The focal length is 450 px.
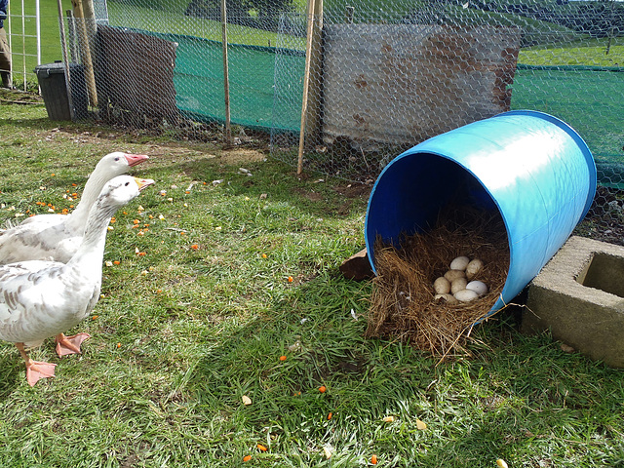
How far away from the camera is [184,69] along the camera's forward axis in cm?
831

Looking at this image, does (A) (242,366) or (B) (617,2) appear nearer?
(A) (242,366)

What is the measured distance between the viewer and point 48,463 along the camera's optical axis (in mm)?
2215

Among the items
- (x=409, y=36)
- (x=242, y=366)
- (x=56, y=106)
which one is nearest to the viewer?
(x=242, y=366)

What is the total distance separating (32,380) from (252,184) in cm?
351

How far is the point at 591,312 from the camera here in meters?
2.69

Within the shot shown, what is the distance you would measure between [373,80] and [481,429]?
4.85m

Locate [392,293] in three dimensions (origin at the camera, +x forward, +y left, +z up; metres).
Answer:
(3.06, -0.55, -0.41)

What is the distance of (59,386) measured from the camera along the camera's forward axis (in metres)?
2.66

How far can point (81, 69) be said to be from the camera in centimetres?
896

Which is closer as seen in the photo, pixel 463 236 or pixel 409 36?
pixel 463 236

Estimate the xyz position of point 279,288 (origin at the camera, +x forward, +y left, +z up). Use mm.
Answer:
(3586, 262, -434)

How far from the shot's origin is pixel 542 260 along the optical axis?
290 cm

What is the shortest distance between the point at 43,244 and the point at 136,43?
6.67 m

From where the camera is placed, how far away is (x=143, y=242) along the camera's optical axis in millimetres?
4230

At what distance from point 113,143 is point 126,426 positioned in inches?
247

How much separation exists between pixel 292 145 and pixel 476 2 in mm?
3203

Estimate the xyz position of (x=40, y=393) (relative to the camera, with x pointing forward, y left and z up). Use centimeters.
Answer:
(262, 159, -93)

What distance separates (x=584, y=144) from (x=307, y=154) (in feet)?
12.8

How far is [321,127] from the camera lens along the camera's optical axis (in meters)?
6.78

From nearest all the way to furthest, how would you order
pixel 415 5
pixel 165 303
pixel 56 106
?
pixel 165 303, pixel 415 5, pixel 56 106

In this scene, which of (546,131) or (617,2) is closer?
(546,131)

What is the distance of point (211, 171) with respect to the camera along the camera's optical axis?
20.5 ft
